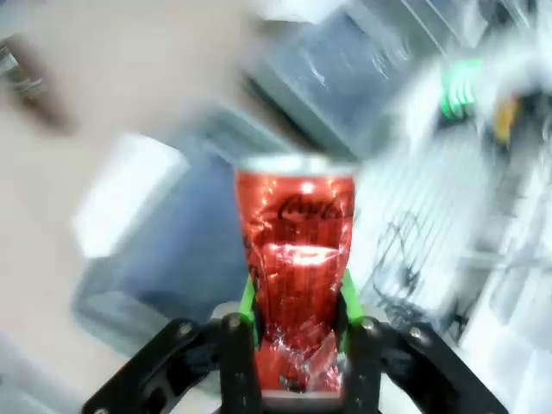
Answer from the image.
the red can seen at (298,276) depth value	11.7 cm
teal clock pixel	no teal clock in view
